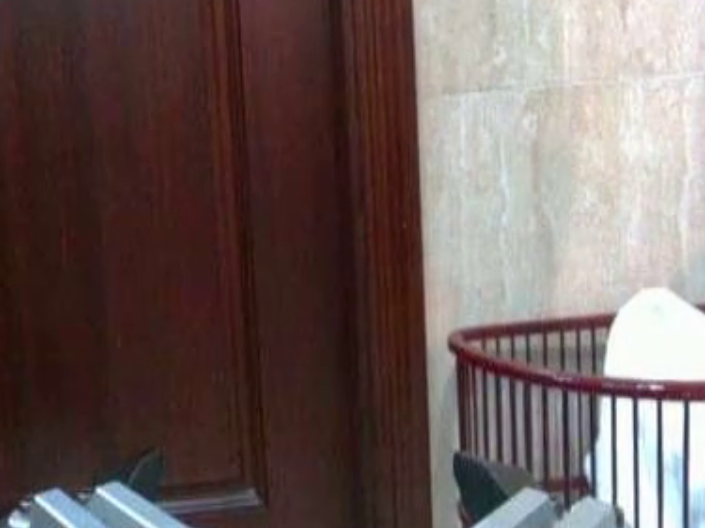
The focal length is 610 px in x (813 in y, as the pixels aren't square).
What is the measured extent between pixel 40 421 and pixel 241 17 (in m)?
0.487

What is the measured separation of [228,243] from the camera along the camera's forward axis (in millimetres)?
799

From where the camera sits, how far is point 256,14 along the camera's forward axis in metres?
0.777

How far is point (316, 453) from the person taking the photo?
0.841 meters

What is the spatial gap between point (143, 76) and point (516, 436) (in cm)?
54.7

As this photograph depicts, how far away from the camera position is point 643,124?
0.756 m

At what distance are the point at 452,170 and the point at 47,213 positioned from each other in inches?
20.23

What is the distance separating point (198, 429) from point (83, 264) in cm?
22.7

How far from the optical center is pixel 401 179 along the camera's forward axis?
701 mm

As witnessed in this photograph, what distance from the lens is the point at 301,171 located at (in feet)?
2.635

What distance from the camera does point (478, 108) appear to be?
72.8 centimetres

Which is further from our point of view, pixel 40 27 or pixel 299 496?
pixel 299 496

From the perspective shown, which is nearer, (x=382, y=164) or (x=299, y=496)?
(x=382, y=164)

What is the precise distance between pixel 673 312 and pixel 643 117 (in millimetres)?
188

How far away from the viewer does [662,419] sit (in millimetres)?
548

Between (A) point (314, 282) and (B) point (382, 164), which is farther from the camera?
(A) point (314, 282)

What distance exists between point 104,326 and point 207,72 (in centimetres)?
28.7

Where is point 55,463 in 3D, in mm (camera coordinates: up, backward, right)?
(-205, -793, -407)

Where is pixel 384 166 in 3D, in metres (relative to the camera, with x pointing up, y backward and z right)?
(0.083, -0.701, 0.033)

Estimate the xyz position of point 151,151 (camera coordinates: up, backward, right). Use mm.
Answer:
(110, -773, -263)

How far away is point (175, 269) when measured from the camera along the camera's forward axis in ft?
2.600
